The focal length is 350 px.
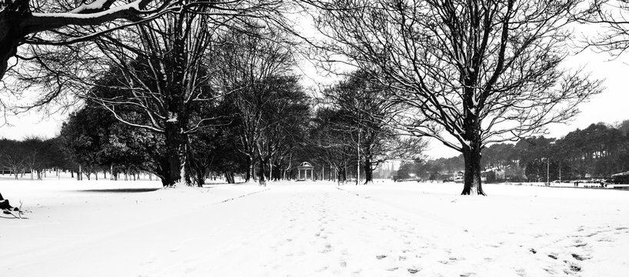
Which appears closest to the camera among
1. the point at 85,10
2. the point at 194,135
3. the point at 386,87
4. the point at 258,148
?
the point at 85,10

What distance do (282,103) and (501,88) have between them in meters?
27.7

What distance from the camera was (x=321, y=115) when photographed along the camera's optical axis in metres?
41.8

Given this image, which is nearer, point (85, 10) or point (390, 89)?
point (85, 10)

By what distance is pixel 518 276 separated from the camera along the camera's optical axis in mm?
3625

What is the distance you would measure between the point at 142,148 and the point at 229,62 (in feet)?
29.6

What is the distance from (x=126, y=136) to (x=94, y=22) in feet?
66.5

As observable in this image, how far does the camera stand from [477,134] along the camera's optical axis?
15.0 m

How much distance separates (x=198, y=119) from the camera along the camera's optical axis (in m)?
28.9

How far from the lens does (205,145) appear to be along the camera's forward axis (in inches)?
1169

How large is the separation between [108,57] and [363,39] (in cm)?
1063

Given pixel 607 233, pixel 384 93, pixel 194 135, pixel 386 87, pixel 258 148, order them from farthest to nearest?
pixel 258 148, pixel 194 135, pixel 384 93, pixel 386 87, pixel 607 233

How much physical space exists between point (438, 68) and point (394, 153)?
27.5m

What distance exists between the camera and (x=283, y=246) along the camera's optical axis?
5.12 m

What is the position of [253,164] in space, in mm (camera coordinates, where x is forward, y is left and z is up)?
(36719, 6335, -2669)

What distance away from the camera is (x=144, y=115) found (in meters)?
25.9

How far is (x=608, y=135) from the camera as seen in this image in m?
74.9

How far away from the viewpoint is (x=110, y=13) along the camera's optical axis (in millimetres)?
7312

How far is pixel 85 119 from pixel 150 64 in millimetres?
14015

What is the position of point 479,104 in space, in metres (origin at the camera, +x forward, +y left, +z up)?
(14.09, -6.56, 1.36)

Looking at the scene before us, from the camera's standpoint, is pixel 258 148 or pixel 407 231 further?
pixel 258 148

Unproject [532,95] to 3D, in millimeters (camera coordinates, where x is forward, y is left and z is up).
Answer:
(14320, -8810, 1756)

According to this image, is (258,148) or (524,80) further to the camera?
(258,148)
